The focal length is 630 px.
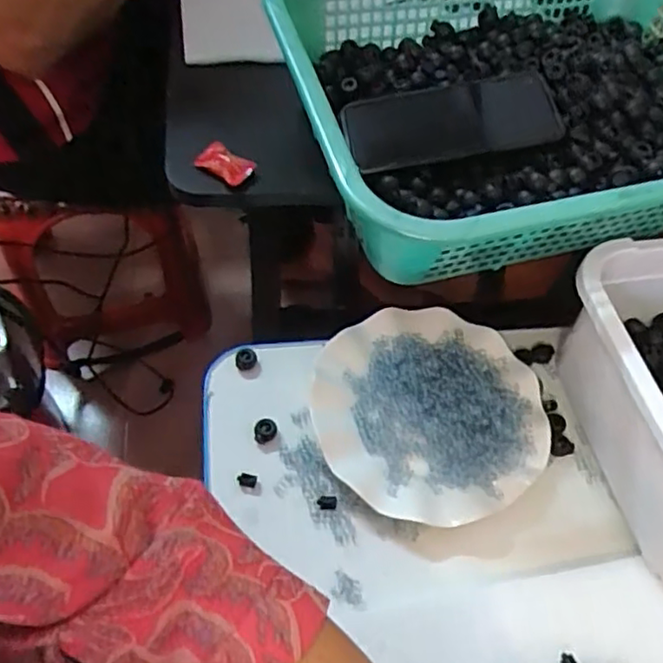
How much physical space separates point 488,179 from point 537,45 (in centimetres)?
14.7

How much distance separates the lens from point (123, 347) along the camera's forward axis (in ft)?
4.240

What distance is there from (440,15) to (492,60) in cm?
9.2

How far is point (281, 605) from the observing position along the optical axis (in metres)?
0.305

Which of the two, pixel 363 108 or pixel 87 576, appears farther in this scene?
pixel 363 108

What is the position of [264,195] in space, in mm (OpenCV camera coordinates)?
(-54, -109, 503)

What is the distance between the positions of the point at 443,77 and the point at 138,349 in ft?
3.080

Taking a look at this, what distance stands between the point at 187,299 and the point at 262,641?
3.301 feet

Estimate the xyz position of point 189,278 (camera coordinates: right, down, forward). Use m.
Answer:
(-0.272, -0.100, 1.205)

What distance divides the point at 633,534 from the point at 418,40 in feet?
1.512

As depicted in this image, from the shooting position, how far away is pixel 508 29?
0.550 m

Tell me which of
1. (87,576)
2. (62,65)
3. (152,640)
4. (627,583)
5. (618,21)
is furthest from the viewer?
(62,65)

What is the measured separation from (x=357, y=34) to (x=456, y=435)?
1.191ft

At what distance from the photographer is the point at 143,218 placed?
3.508ft

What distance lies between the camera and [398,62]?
1.784ft

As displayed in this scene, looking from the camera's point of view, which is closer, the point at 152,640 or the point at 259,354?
the point at 152,640

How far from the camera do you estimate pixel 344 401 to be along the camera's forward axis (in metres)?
0.509

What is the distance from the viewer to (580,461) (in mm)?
508

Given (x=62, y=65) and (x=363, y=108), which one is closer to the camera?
(x=363, y=108)

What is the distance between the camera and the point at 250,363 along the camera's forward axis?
1.740 feet

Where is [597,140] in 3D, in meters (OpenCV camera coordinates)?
(0.202, -0.145, 0.478)

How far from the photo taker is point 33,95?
29.36 inches

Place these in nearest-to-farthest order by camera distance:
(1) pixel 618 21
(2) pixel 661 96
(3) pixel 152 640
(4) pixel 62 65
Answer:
(3) pixel 152 640 → (2) pixel 661 96 → (1) pixel 618 21 → (4) pixel 62 65
